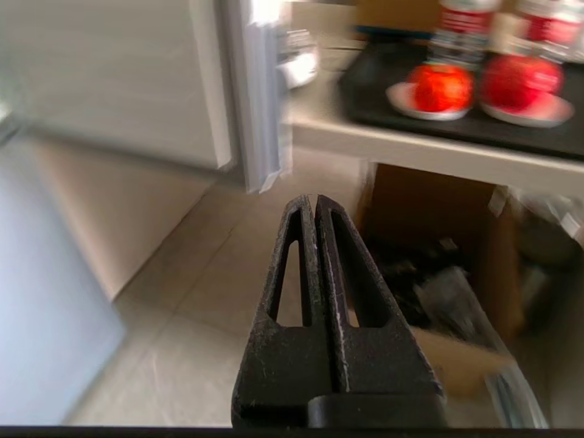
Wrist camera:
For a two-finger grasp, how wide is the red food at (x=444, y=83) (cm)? The span of the red food at (x=444, y=83) from edge to edge is 7.5 centimetres.
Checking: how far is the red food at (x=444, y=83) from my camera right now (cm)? From where the picture was taken, the red food at (x=444, y=83) is about 51.9 centimetres away.
